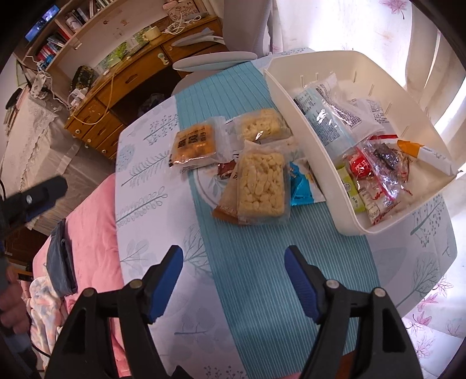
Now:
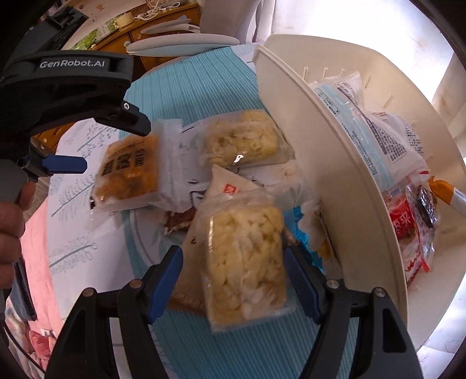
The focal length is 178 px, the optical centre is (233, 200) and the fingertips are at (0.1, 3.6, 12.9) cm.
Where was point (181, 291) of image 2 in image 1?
[226, 205]
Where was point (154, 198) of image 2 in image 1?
[214, 155]
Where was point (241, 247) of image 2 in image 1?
[256, 169]
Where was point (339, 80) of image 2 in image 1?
[318, 83]
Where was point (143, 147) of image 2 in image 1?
[204, 131]
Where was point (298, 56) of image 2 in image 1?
[294, 70]
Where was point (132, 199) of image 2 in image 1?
[200, 157]
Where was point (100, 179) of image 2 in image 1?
[176, 150]
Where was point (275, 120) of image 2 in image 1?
[281, 113]
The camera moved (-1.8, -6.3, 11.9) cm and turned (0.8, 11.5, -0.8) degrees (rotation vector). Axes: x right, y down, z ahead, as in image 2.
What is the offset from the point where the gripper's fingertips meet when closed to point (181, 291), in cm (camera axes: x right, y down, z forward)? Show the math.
Same point in image 1: (226, 205)
Lens distortion: too large to triangulate
Depth by eye ~ 12.8 cm
Right of the camera ~ -4.3 cm
Down from the camera ~ 7.5 cm
From the fingertips = (right, down, depth) - fingertips = (-4.3, 7.5, 12.8) - (0.1, 3.6, 12.9) = (-4.4, 3.9, -0.1) cm
Between the fingers? no
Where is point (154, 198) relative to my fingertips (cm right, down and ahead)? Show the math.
Same point in image 1: (214, 155)
Lens distortion: small
With the camera's turn undone = (214, 155) rotated by (-0.8, -11.5, 0.8) degrees = (177, 155)
Disparity in y = 155 - 198 = -43 px
Pixels from centre = 155 - 200 = -45 px
Depth = (focal length * move down - pixels from centre * move ahead) / disparity = (178 * (-6.3) - (-45) * 11.9) / (-43) = (-1121.4 - (-535.5)) / (-43) = -585.9 / (-43) = 13.6 cm
Right of the camera ~ -6.5 cm
Down from the camera ~ -0.2 cm
From the fingertips = (right, down, depth) - fingertips = (-6.5, -0.2, 13.6) - (0.1, 3.6, 12.9) = (-6.6, -3.8, 0.7) cm
Between the fingers? no
